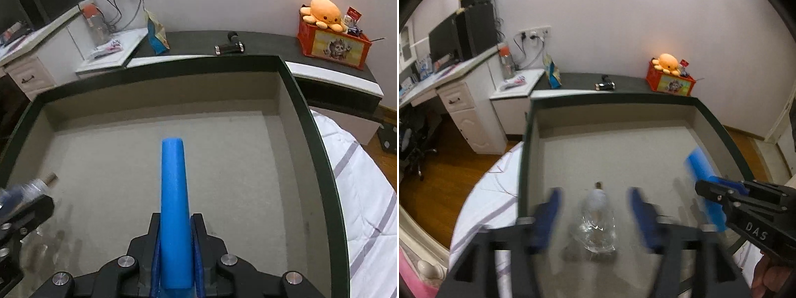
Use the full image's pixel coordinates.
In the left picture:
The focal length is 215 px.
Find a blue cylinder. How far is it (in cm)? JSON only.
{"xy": [174, 207], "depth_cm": 10.3}
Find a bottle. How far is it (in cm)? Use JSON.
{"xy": [16, 194], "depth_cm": 13.7}
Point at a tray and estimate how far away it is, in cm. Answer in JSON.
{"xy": [299, 98], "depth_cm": 13.4}
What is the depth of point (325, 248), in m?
0.09
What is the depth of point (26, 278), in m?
0.15
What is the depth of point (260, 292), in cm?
5.8
